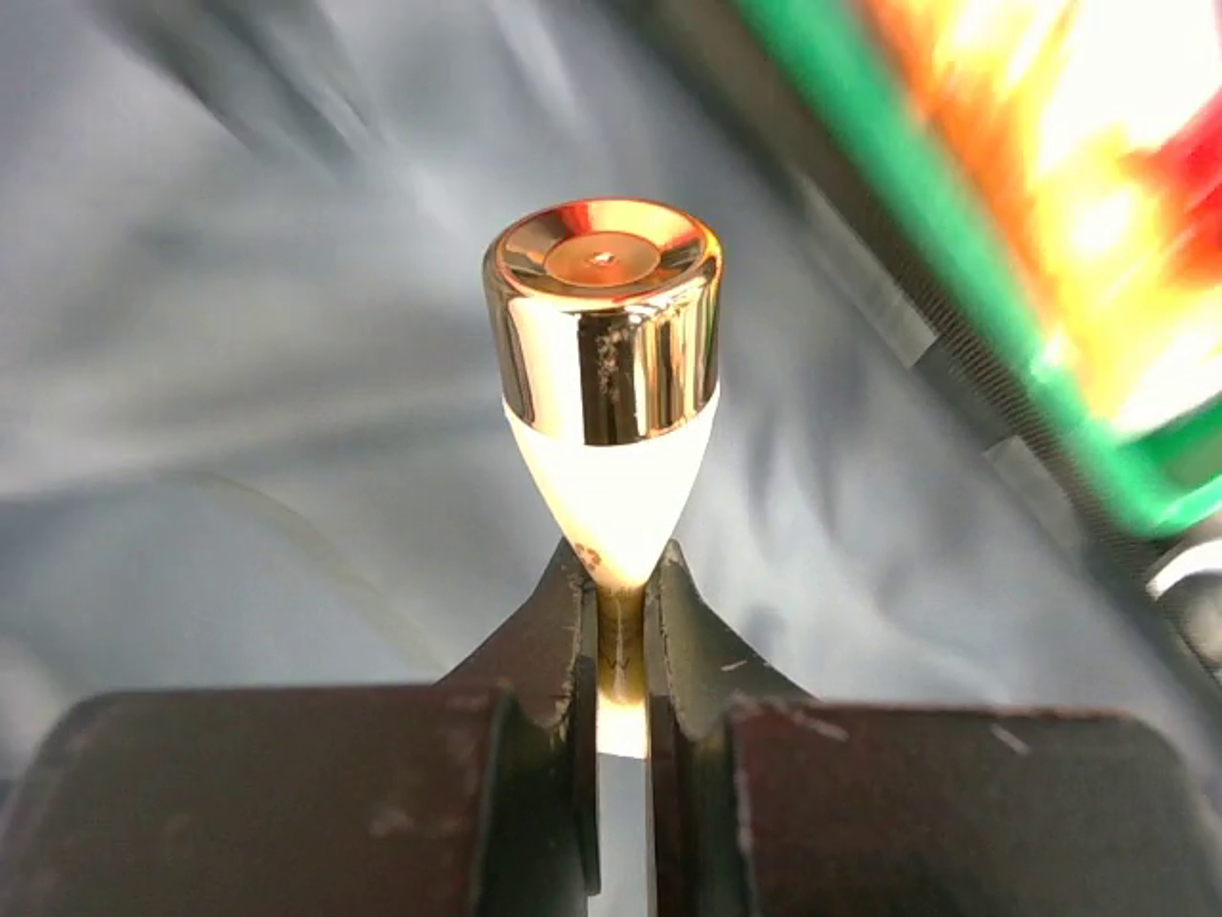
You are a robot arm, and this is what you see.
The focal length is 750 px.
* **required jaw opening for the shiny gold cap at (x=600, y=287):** 0.029 metres
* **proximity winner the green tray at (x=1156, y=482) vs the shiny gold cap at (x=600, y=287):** the shiny gold cap
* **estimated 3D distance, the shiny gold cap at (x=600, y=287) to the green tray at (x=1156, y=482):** 0.250 metres
